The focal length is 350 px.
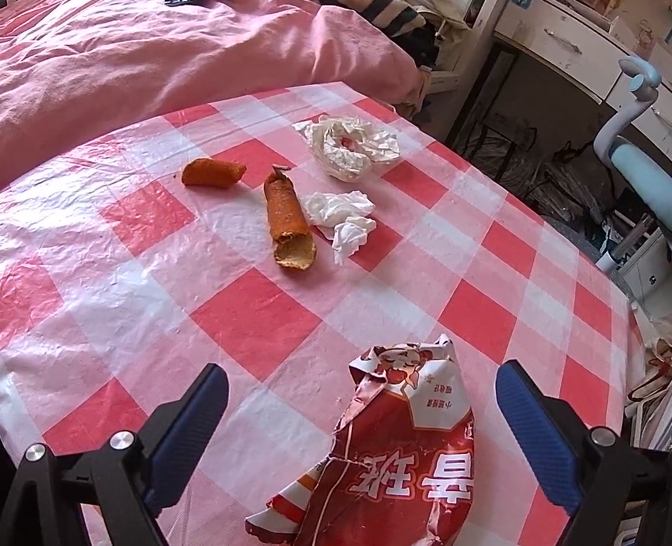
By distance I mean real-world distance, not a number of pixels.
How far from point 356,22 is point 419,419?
64.2cm

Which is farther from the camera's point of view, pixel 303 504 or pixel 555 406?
pixel 303 504

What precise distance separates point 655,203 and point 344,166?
1.920ft

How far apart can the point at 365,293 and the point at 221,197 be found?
0.414 ft

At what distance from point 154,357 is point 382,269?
0.157 meters

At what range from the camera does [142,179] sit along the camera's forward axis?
0.234 m

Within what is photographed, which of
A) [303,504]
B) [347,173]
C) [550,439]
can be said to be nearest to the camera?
[550,439]

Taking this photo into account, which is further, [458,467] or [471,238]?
[471,238]

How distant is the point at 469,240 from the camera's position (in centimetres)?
29.3

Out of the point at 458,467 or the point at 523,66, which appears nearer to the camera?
the point at 458,467

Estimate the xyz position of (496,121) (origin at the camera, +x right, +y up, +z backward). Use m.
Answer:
(0.639, 0.619, -1.213)

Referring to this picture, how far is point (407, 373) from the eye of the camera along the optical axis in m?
0.151

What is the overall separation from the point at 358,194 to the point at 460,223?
0.347ft

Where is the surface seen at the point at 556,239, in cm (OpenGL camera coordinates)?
(25.0, 3.9, -34.0)

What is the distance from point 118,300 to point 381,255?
0.178 meters

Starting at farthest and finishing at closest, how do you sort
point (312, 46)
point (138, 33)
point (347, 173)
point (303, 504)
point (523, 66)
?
point (523, 66) > point (312, 46) > point (138, 33) > point (347, 173) > point (303, 504)

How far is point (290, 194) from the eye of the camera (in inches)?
9.59

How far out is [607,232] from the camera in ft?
3.483

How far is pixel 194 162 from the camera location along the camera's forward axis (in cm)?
23.8

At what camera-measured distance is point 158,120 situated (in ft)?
0.931

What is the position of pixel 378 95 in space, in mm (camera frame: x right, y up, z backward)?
(68, 303, -540)

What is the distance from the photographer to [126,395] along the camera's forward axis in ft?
0.462

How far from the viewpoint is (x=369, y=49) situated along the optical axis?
51.1 centimetres
